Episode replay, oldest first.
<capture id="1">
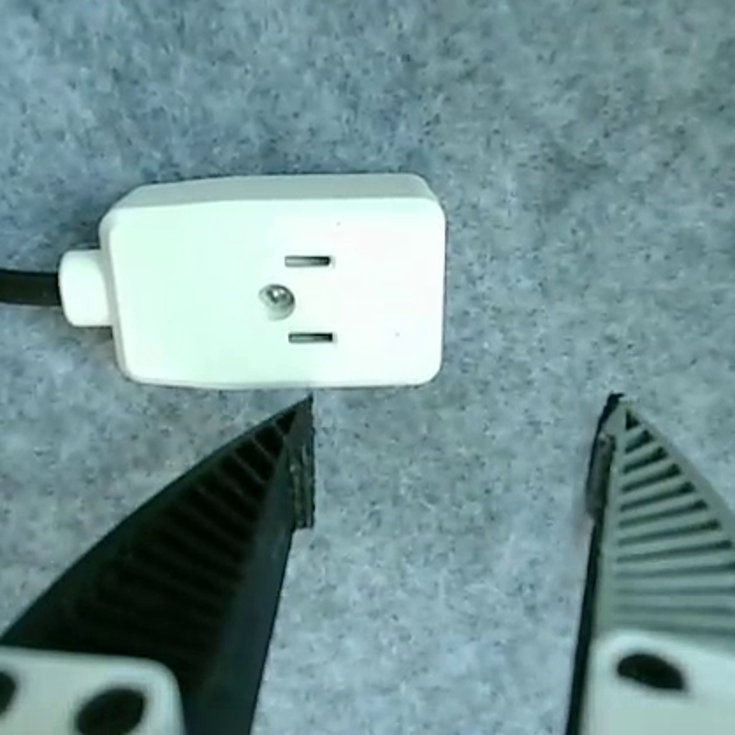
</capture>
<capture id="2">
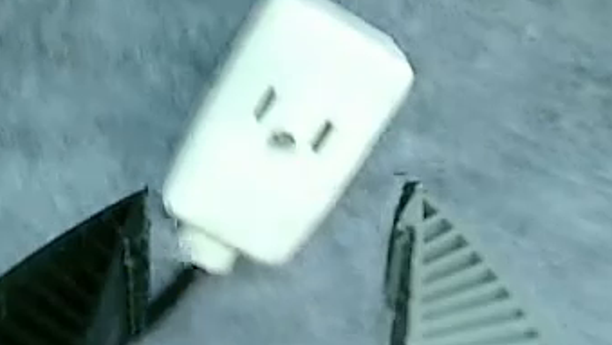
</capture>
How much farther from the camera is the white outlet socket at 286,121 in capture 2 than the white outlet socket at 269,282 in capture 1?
33 millimetres
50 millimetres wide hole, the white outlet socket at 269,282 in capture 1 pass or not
yes
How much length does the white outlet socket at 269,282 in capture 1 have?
about 57 millimetres
